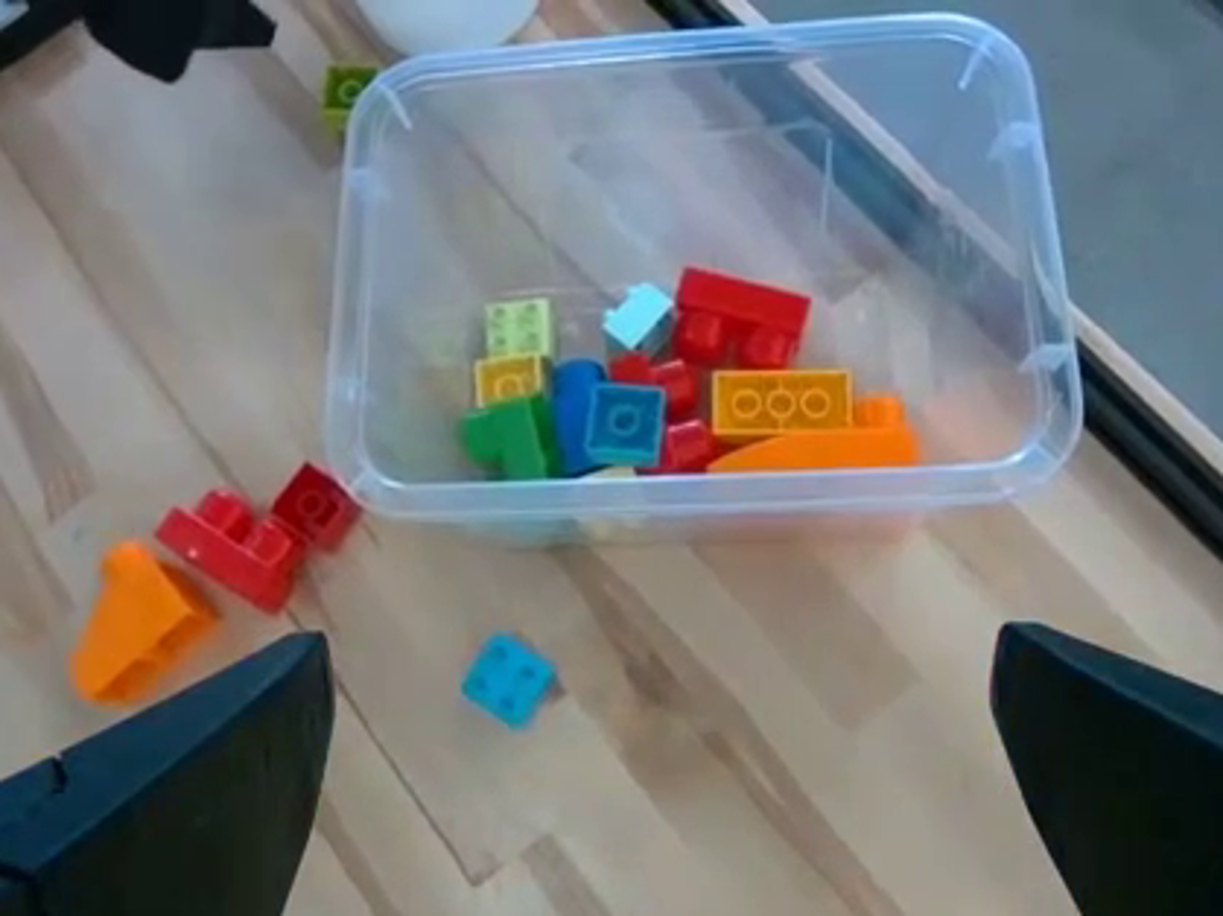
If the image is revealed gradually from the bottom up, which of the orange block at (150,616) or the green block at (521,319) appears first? The orange block
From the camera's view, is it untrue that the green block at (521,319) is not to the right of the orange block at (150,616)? Yes
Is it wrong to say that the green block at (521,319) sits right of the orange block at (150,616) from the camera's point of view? No
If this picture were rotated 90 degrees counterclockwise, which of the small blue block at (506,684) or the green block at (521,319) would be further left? The green block
